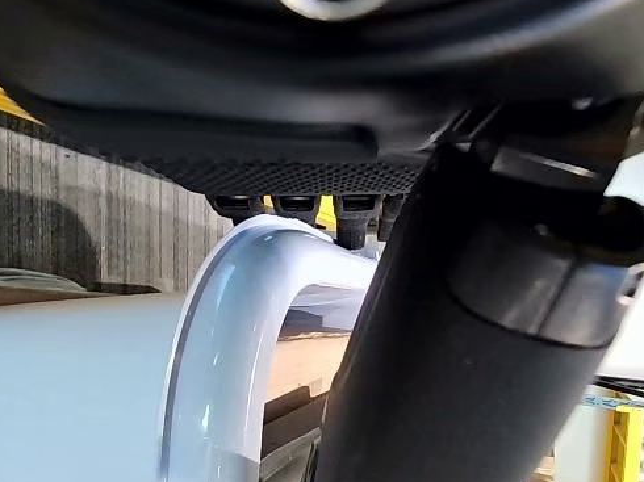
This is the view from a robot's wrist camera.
Which one's further back, the spot at (104, 5) or the spot at (108, 227)?
=> The more distant is the spot at (108, 227).
Which one's further back, the spot at (70, 218) or the spot at (388, 382)?
=> The more distant is the spot at (70, 218).
Which one's further back, the spot at (180, 436) or the spot at (72, 156)?
=> The more distant is the spot at (72, 156).
what depth is the spot at (627, 66) at
=> It's 0.045 metres away.
How much distance lies between the spot at (108, 227) and the spot at (180, 436), point to point?
=> Around 0.784 metres, point to point.
